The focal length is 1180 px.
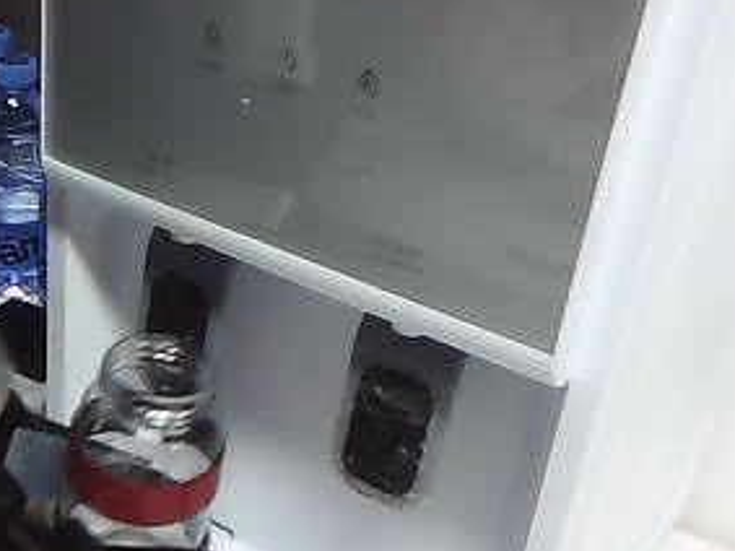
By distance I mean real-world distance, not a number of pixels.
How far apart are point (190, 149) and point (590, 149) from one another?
0.154 m

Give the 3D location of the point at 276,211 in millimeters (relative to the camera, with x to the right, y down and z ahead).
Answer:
(-33, -24, 436)

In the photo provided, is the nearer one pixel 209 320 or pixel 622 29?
pixel 622 29

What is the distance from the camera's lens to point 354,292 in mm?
430

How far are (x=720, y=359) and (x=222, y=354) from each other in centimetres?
24.8

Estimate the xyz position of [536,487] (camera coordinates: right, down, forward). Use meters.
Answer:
(0.063, 0.080, 0.456)

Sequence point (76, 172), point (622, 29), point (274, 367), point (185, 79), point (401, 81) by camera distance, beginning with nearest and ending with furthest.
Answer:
1. point (622, 29)
2. point (401, 81)
3. point (185, 79)
4. point (76, 172)
5. point (274, 367)

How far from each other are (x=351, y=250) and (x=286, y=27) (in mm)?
81

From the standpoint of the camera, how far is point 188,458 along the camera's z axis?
0.465m

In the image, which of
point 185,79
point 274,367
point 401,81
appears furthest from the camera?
point 274,367

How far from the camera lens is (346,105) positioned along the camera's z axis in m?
0.406

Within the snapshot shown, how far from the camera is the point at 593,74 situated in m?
0.363

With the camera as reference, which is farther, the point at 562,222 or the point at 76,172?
the point at 76,172

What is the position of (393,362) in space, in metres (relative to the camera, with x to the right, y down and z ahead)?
(0.010, 0.033, 0.456)

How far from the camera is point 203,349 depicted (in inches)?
20.07

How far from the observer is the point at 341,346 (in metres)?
0.492

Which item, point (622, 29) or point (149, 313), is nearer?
point (622, 29)

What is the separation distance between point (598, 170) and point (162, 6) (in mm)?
169

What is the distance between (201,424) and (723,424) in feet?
1.112

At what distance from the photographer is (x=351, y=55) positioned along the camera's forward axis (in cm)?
39.9

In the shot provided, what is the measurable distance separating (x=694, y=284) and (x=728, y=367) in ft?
0.577

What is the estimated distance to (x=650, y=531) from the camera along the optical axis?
0.623m

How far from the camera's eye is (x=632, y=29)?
0.354 m
